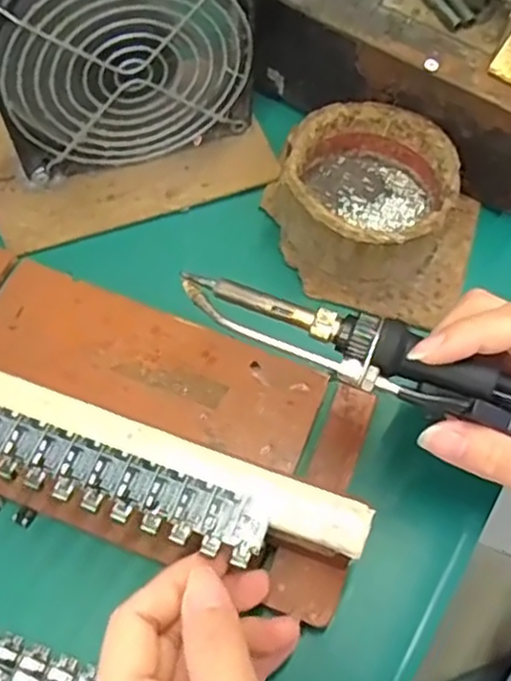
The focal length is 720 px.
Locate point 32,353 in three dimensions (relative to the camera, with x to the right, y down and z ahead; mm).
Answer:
(-98, 5, 323)

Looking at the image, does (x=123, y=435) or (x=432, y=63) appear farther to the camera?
(x=432, y=63)

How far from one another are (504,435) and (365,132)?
0.592 feet

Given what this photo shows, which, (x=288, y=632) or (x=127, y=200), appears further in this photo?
(x=127, y=200)

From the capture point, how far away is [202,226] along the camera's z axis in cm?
35.8

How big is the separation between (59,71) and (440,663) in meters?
0.385

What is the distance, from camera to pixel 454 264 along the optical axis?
14.08 inches

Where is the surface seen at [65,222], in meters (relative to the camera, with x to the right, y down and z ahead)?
(-0.094, -0.059, 0.359)

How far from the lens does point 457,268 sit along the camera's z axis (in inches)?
14.06

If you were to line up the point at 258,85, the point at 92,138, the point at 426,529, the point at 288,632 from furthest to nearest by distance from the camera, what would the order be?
1. the point at 258,85
2. the point at 92,138
3. the point at 426,529
4. the point at 288,632

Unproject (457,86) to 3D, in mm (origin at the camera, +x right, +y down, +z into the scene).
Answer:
(94, -119, 324)

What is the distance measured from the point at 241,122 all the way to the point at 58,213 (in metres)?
0.106

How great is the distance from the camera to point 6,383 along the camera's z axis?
0.923 feet

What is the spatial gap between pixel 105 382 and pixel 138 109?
0.132m

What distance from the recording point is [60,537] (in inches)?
11.50

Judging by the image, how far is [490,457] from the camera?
0.261 m

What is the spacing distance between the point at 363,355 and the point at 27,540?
15.0cm

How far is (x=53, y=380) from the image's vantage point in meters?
0.318

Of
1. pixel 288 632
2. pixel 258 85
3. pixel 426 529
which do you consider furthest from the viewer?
pixel 258 85

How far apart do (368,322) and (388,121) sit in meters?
0.132

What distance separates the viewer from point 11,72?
0.301 m

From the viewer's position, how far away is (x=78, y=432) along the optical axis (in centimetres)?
27.2
